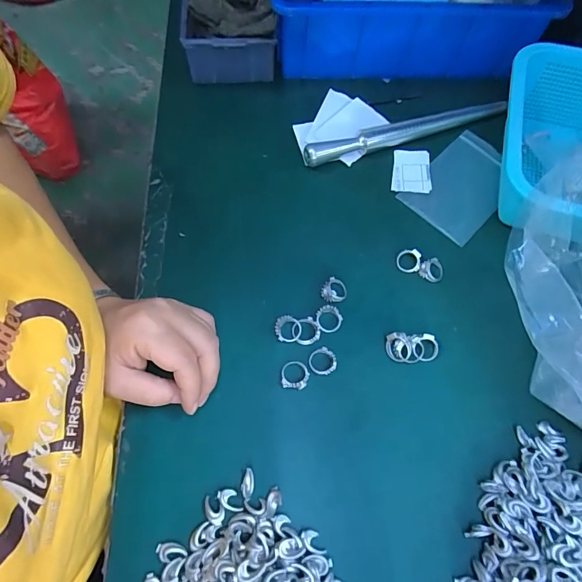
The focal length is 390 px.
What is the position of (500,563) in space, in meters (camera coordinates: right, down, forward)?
(0.141, 0.184, 0.265)

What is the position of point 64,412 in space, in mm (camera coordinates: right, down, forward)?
(-121, 65, 209)

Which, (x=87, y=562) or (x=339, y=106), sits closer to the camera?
(x=87, y=562)

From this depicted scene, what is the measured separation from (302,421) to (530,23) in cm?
43.3

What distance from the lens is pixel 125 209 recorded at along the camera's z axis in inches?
48.47

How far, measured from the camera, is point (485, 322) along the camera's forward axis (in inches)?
13.54

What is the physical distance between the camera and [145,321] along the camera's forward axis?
25.6cm

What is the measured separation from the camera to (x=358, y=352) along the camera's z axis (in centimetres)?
32.7

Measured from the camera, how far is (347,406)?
0.310m

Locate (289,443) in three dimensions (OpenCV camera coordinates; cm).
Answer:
(-0.1, 11.6, 29.8)

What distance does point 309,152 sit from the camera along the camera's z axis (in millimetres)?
378

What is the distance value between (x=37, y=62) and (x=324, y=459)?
1385 mm

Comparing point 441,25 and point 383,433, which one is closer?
point 383,433

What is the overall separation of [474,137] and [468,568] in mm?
388

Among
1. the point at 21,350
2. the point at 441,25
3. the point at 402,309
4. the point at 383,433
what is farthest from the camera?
the point at 441,25

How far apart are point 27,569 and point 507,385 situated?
0.338m

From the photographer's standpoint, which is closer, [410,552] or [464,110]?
[410,552]

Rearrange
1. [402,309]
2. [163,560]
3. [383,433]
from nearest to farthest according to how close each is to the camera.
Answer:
[163,560]
[383,433]
[402,309]

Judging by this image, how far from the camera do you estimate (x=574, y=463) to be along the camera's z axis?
294mm

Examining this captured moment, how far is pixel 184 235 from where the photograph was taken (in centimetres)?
36.3

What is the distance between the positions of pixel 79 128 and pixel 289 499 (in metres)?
1.545

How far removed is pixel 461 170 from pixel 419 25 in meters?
0.148

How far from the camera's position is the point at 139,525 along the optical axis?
27.2 cm
